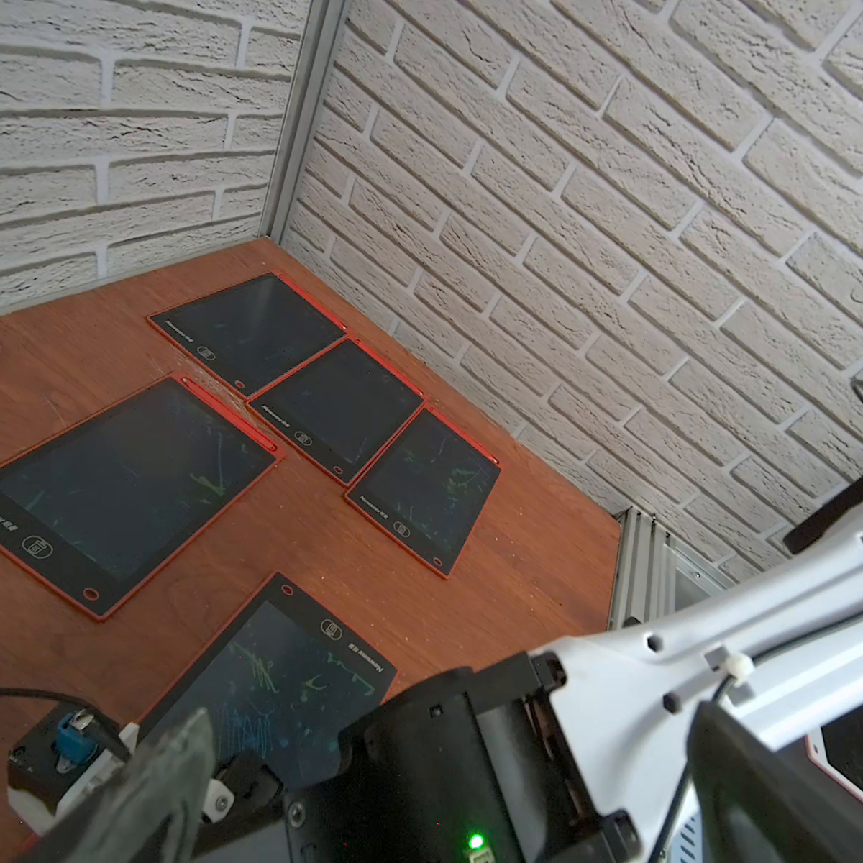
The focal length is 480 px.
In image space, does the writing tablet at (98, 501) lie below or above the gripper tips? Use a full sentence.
In the picture, the writing tablet at (98, 501) is above the gripper tips.

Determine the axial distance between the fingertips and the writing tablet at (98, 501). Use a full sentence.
In the pointing direction, the distance still to close between the jaws and the writing tablet at (98, 501) is 27.7 cm.

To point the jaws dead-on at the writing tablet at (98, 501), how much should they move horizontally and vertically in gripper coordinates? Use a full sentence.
To center the writing tablet at (98, 501) on the tool axis, the gripper moves 29.5 cm left and 13.2 cm down.

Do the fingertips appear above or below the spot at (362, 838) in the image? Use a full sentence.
In the image, the fingertips are above the spot at (362, 838).

